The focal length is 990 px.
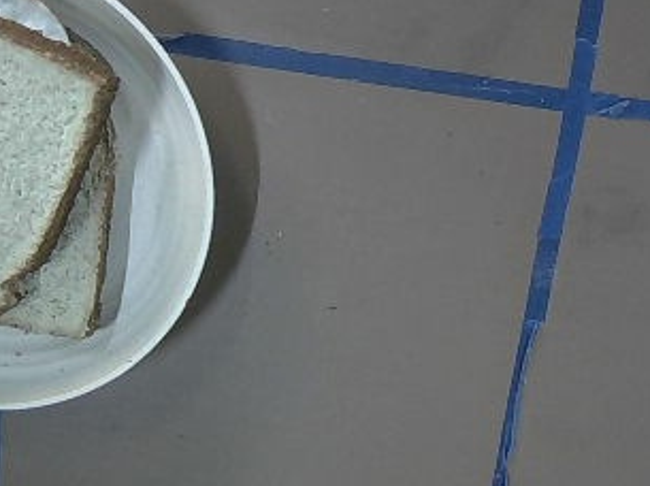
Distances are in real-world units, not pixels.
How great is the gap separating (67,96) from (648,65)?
0.243 meters

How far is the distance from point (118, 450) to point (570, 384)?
0.216 meters

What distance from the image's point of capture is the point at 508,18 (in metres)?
0.423

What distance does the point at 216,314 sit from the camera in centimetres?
46.3

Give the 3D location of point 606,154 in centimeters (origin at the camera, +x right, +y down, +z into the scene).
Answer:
(12.4, -3.9, 43.1)

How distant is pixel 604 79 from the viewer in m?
0.424

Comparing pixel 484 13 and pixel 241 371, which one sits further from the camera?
pixel 241 371

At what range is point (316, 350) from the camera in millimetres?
461

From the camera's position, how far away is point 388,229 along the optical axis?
447mm

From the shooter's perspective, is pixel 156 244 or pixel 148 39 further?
pixel 156 244

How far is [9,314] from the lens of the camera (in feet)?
1.482

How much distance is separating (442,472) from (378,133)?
0.537 feet

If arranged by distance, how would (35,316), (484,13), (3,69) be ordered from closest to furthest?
1. (3,69)
2. (484,13)
3. (35,316)

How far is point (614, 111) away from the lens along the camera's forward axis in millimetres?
427

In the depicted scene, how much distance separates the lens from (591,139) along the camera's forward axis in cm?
43.0

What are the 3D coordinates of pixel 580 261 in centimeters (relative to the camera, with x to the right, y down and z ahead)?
(11.6, 0.8, 44.2)

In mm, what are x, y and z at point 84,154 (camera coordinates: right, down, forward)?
(-96, -35, 407)

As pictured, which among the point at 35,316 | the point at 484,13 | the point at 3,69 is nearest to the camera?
the point at 3,69

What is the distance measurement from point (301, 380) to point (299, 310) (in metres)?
0.034

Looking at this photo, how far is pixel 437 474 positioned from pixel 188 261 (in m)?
0.156

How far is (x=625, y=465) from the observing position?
0.460m

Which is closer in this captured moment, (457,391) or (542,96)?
(542,96)
